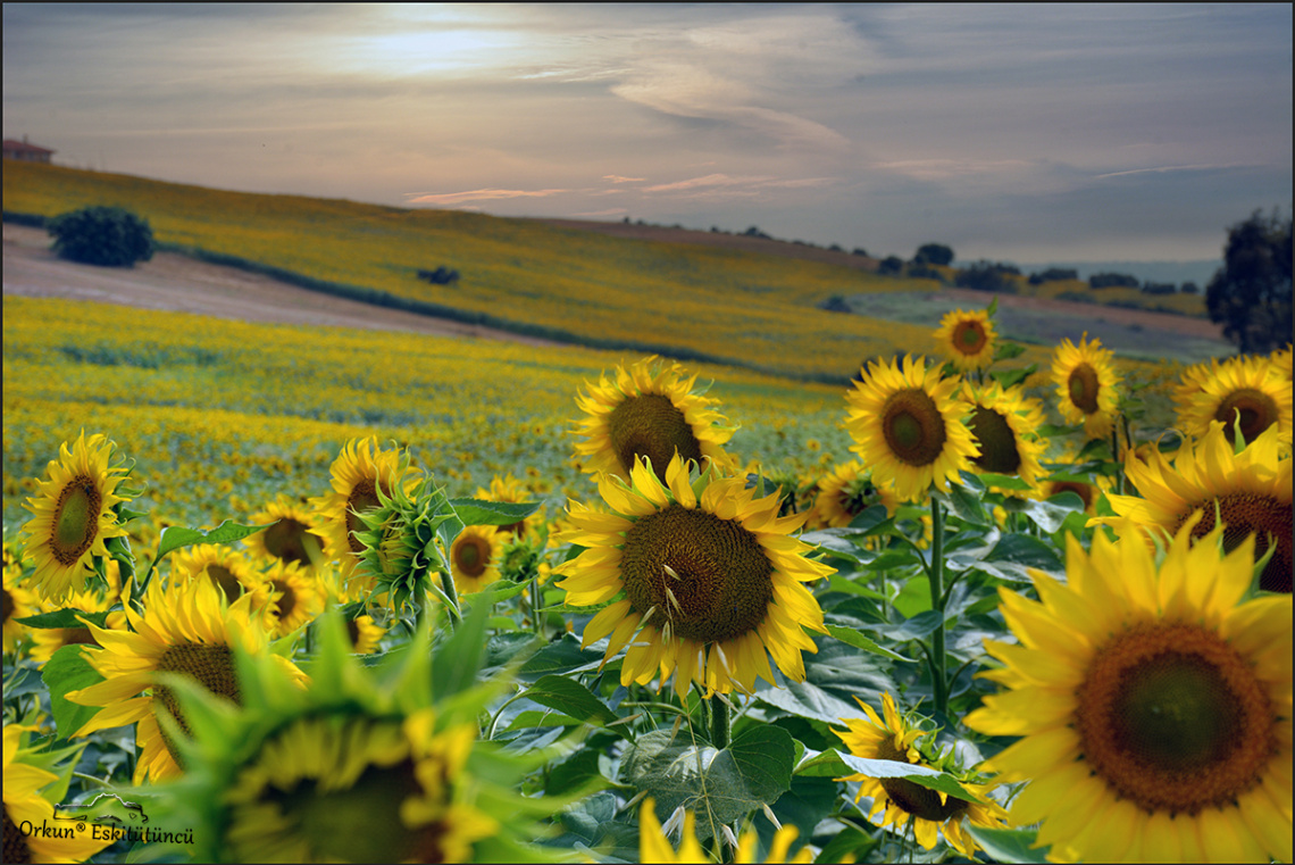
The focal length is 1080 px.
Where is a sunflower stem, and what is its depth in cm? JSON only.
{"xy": [937, 607], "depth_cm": 167.0}
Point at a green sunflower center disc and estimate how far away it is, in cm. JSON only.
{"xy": [1174, 720], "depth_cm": 65.8}
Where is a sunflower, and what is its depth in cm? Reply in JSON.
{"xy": [693, 579], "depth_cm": 98.5}
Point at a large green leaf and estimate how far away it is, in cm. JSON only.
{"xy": [711, 773], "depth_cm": 99.3}
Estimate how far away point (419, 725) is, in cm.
49.2
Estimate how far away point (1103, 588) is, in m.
0.650
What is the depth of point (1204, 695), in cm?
65.2
